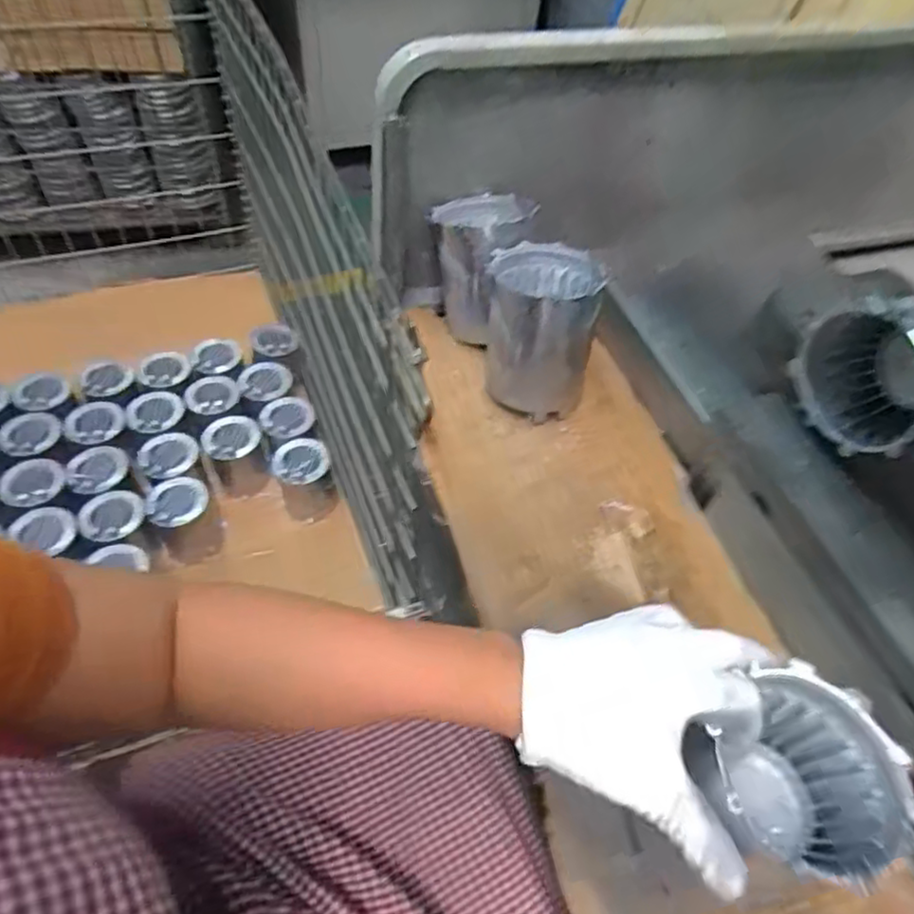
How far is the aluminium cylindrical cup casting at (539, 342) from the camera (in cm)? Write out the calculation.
Edge pixels: (546, 243), (544, 421)
Physical size: about 15.4 cm
Size in the image = sqrt((546 - 544)^2 + (421 - 243)^2) = 178 px
Focal length: about 670 px
Distance = focal length * physical size / size in the image = 670 * 15.4 / 178 = 58.0 cm
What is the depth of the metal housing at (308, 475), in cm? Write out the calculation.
Edge pixels: (292, 439), (319, 520)
Physical size: about 14.1 cm
Size in the image = sqrt((319 - 292)^2 + (520 - 439)^2) = 85 px
Distance = focal length * physical size / size in the image = 670 * 14.1 / 85 = 111.1 cm
